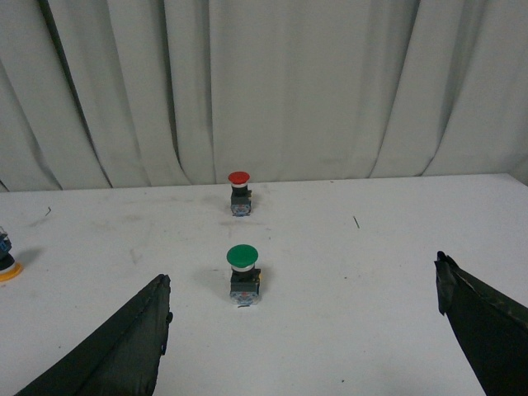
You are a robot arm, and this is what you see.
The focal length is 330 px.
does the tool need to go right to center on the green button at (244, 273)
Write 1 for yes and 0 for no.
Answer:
0
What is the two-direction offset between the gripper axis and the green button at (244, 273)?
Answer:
3.3 cm left and 20.2 cm down.
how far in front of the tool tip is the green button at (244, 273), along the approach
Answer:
22.3 cm forward.
